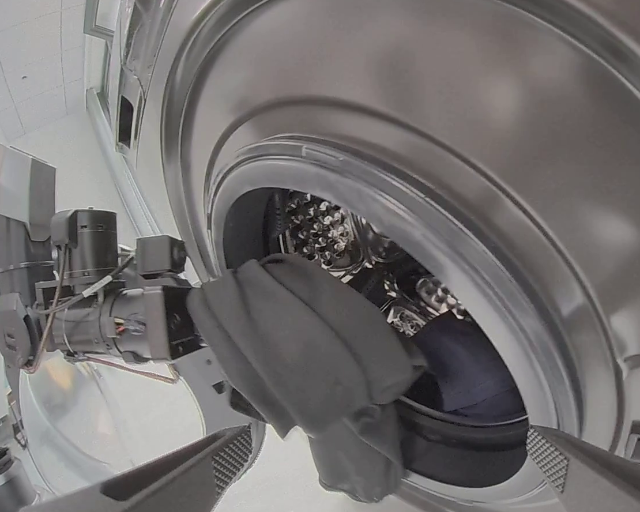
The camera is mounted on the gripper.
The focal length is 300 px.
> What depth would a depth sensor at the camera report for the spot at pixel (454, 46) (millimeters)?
64mm
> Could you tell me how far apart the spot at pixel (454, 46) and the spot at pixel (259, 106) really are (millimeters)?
100mm
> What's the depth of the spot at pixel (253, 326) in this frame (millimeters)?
199mm
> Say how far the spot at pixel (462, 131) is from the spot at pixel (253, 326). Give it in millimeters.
171mm
